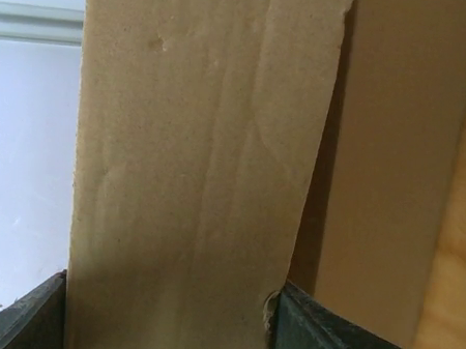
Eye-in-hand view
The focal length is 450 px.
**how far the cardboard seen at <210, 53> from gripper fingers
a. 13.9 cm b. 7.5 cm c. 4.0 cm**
b

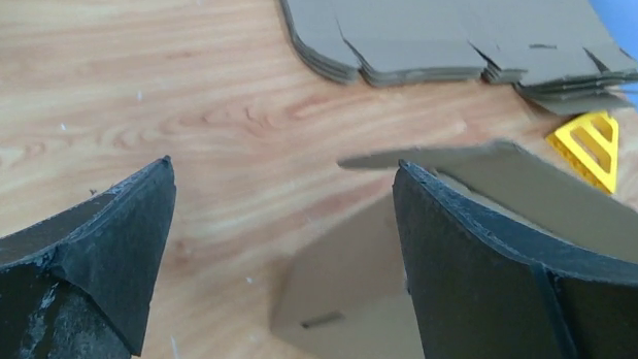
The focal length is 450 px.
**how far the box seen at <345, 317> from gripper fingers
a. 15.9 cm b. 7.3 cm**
a

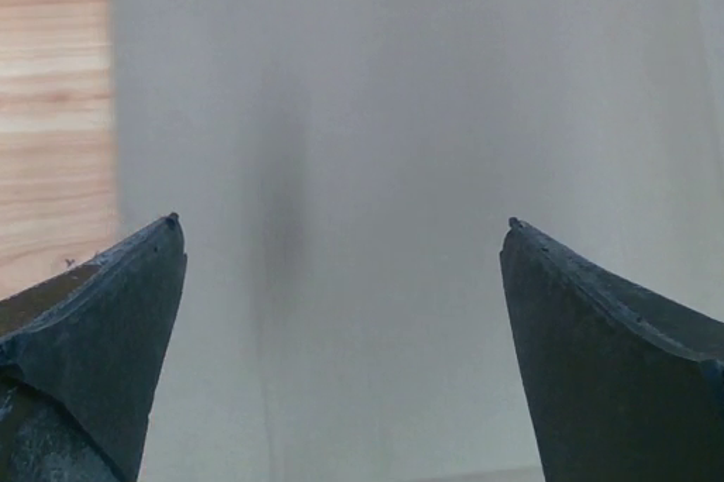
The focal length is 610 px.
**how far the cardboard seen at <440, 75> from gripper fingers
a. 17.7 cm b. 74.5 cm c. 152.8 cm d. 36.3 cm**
a

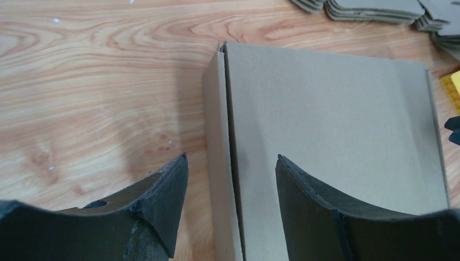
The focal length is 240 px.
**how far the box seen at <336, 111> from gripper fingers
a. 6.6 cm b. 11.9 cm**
b

